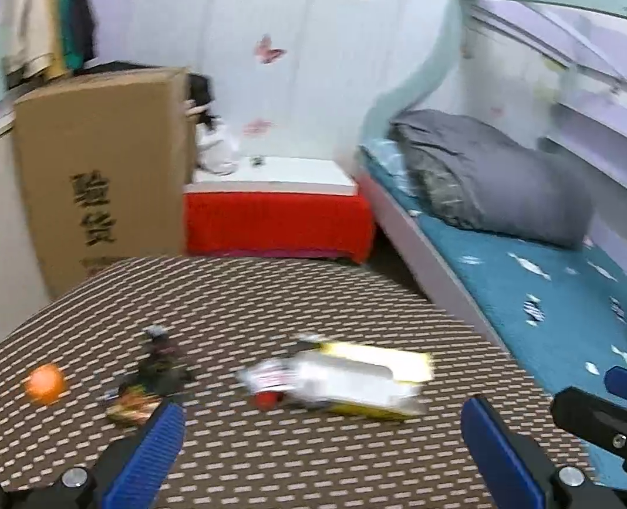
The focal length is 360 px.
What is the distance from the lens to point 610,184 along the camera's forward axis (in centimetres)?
140.7

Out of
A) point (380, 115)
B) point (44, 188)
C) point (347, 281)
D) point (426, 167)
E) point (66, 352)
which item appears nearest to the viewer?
point (66, 352)

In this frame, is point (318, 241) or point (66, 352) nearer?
point (66, 352)

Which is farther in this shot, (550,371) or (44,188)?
(44,188)

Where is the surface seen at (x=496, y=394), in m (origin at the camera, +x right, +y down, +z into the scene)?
(0.166, 0.122, 0.277)

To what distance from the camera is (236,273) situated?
0.362 metres

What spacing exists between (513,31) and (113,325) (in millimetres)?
2052

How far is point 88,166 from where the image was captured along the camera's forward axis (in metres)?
0.775

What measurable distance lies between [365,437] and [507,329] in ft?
2.419

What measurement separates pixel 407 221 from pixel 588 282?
79.7cm

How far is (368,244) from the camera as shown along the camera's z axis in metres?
1.591

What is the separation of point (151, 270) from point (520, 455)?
1.167 ft

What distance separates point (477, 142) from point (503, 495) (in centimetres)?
157.1

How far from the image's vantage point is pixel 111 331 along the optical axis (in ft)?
0.890

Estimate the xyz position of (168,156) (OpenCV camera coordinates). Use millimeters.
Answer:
(-363, -255, 843)

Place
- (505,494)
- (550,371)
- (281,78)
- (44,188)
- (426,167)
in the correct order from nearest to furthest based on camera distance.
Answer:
(505,494)
(550,371)
(44,188)
(426,167)
(281,78)

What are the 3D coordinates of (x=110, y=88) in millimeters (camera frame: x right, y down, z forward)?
(-466, -401, 682)

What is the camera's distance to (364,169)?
1654mm

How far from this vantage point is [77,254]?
0.903 m

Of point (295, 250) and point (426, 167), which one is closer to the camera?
point (426, 167)

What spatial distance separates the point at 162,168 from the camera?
855 mm

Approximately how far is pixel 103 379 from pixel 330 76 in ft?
5.064

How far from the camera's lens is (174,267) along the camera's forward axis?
35.7cm
